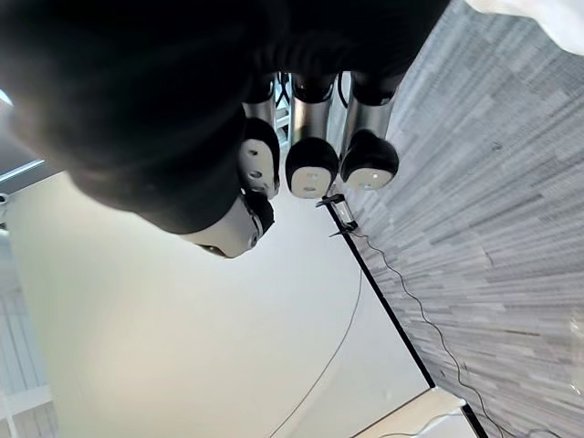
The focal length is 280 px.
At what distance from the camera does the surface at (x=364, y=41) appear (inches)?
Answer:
2.6 in
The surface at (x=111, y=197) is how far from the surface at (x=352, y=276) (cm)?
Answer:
185.5 cm
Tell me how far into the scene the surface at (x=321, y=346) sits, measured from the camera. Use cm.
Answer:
167.8 cm
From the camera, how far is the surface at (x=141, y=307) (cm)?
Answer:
149.5 cm
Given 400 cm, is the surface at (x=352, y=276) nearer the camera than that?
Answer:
Yes
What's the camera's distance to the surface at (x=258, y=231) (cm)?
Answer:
12.2 cm
